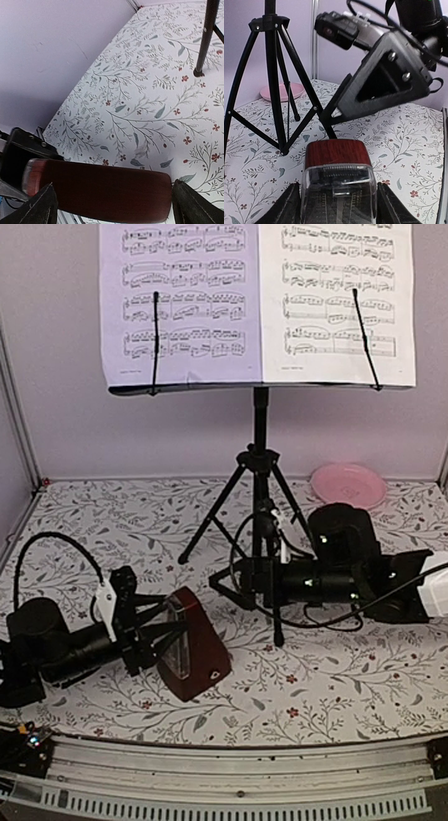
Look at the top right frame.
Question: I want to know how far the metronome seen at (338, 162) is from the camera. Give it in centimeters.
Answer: Around 8.0 centimeters.

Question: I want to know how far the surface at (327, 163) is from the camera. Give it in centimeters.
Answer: Around 8.0 centimeters.

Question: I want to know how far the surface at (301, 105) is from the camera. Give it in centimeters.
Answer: Around 60.1 centimeters.

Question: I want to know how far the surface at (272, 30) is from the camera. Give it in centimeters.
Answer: Around 22.9 centimeters.

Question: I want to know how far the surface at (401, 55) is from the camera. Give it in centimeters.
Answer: Around 11.9 centimeters.

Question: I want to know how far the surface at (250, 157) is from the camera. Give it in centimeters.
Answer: Around 34.1 centimeters.

